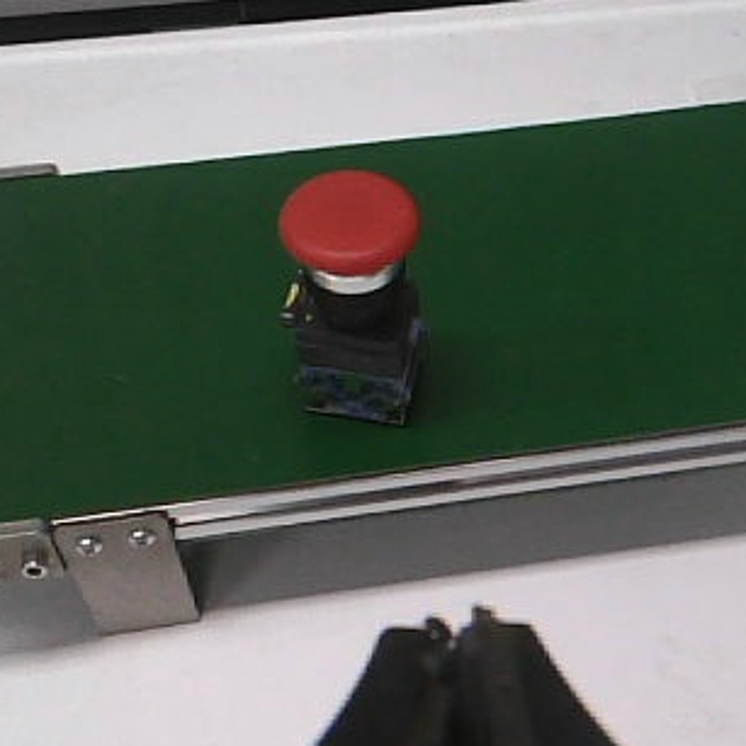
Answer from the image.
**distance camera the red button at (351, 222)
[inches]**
12.5 in

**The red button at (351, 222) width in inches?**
1.5 in

